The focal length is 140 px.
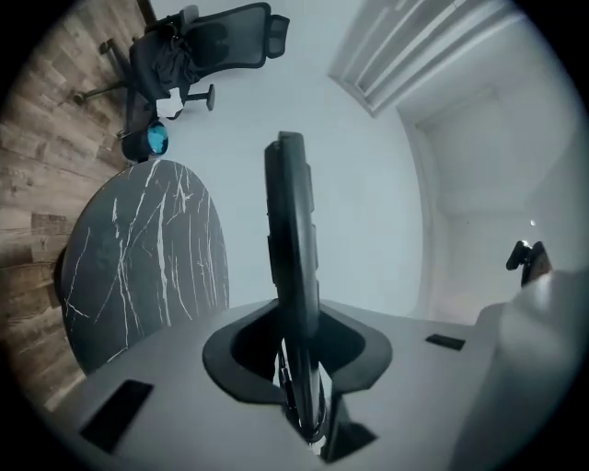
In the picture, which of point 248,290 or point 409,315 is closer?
point 248,290

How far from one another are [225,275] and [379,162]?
1.442m

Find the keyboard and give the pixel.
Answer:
(290, 240)

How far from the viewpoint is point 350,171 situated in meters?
0.946

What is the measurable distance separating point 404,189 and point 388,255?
652 millimetres

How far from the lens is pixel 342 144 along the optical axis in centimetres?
93.7

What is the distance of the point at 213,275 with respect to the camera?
1.819ft

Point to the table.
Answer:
[139, 258]

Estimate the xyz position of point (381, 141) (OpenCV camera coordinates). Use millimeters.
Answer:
(829, -847, 1021)

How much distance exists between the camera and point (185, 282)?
0.338 m

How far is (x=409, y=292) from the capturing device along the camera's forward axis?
1.099 m

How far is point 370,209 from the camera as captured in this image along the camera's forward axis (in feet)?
3.222

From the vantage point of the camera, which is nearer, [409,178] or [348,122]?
[348,122]

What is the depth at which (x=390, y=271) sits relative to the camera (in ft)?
3.391

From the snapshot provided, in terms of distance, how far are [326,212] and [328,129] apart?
0.666 metres

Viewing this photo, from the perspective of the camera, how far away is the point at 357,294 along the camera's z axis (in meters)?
0.970

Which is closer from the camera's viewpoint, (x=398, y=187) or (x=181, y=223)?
(x=181, y=223)

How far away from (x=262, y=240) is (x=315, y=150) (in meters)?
0.720

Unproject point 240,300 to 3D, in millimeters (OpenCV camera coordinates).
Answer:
(-327, 434, 802)
